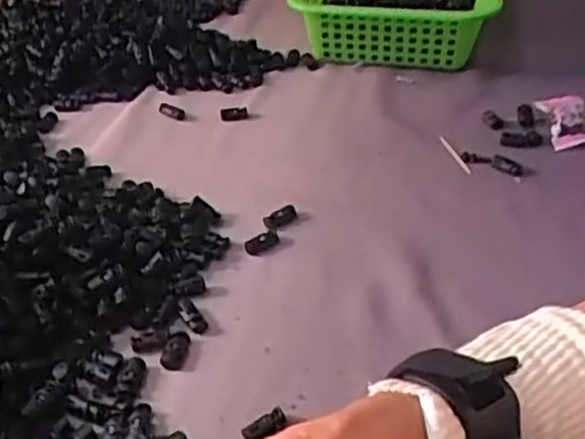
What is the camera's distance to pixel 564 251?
57.2cm

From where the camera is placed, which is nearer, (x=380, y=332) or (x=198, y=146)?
(x=380, y=332)

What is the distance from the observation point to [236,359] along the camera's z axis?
496 mm

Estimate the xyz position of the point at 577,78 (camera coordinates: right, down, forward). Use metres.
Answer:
(0.304, -0.152, 0.797)

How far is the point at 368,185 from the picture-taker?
0.626 m

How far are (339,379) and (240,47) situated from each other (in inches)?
17.57

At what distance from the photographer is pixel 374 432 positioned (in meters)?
0.243

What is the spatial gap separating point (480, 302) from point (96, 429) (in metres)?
0.275

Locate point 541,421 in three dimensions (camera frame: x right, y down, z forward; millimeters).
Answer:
(98, 79, 298)

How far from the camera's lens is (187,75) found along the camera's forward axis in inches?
30.80

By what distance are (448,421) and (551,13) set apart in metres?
0.719

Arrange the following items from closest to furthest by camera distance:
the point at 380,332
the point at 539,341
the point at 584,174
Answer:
the point at 539,341 < the point at 380,332 < the point at 584,174

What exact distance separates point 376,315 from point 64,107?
1.422ft

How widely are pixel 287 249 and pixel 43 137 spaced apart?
297 millimetres

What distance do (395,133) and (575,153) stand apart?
0.161 meters

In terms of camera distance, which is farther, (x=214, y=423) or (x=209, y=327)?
(x=209, y=327)

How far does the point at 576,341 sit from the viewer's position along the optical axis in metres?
0.326

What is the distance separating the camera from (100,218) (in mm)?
549

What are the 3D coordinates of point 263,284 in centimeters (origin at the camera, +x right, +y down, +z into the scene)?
(-2.2, 4.9, 54.9)

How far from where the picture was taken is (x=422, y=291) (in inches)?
21.01

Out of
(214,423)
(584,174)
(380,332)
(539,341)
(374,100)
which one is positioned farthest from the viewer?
(374,100)

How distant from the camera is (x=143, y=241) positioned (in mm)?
549

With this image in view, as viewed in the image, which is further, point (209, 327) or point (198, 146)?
point (198, 146)
